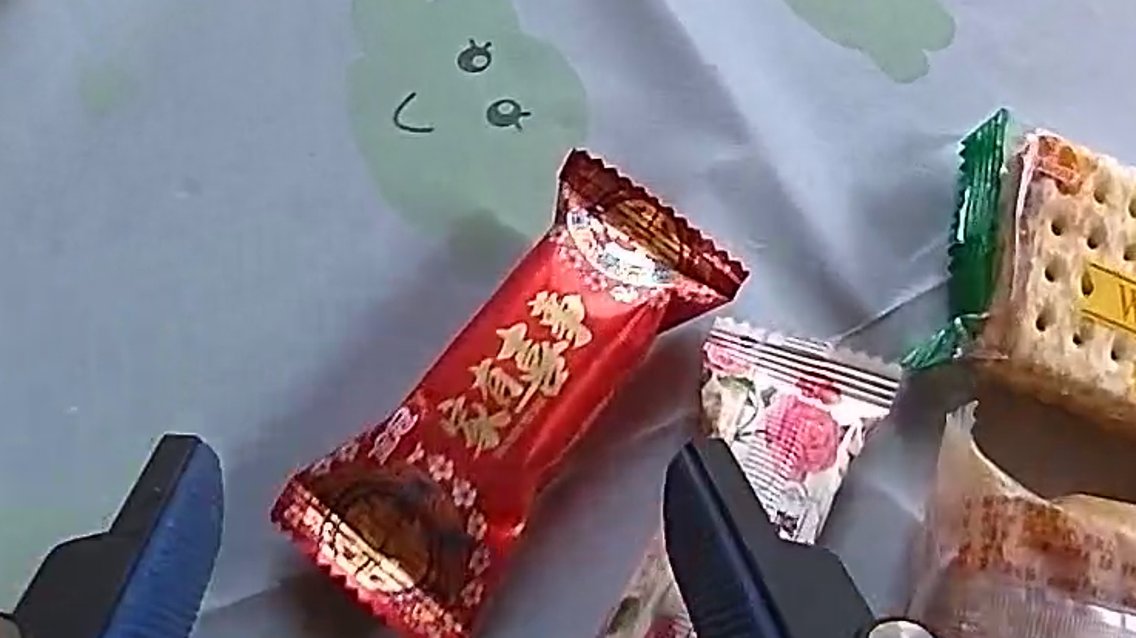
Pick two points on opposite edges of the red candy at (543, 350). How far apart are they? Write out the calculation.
Physical size ≈ 8.1 cm
Opposite edges: (349, 598), (660, 201)
Size in the image = √((660 - 349)² + (598 - 201)²) = 504 px
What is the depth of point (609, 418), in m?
0.152
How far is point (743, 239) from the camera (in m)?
0.163
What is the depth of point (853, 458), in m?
0.135
